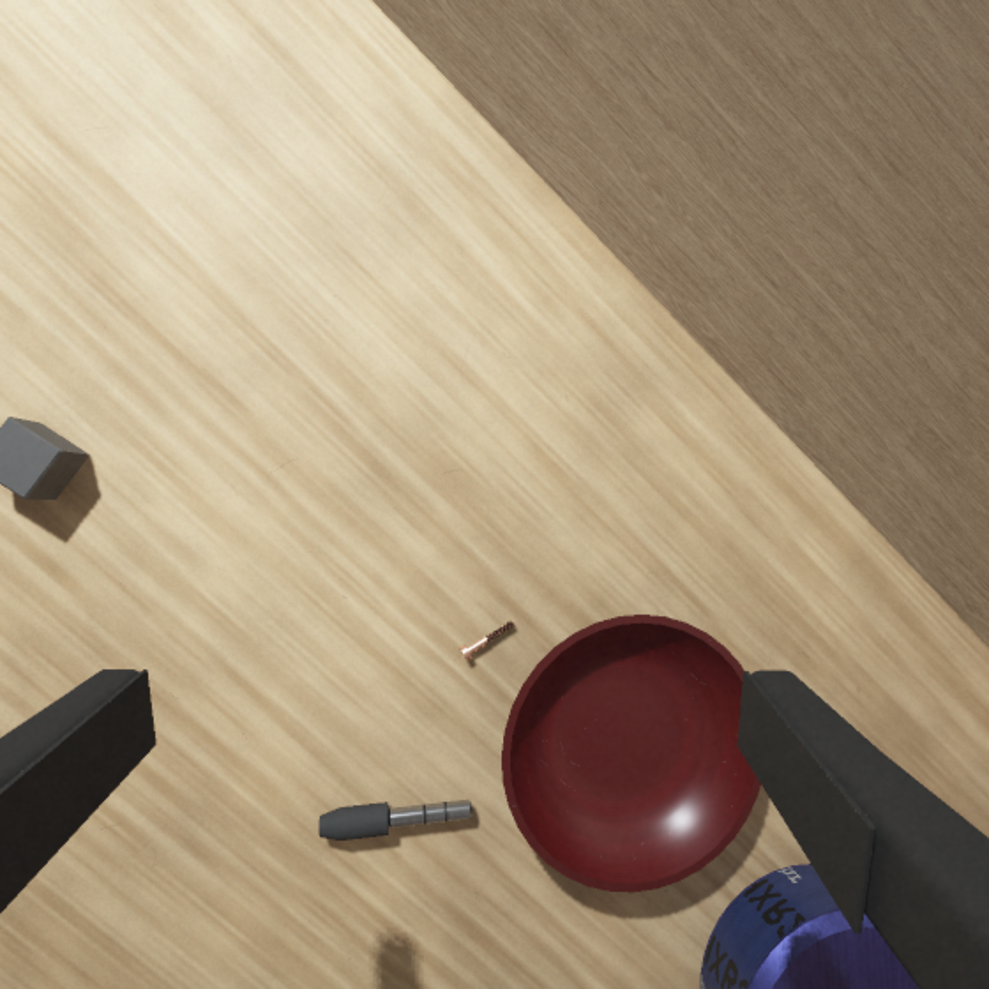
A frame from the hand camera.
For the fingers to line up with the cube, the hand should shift 0.135m to the left.
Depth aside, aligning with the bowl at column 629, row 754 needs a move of 0.059m to the right and 0.085m down.
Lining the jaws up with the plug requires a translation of 0.031m to the left and 0.095m down.
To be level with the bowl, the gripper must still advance 0.114m.
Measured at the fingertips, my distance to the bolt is 0.121m.
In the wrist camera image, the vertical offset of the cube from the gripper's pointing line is 0.031m up.
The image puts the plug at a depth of 0.218m.
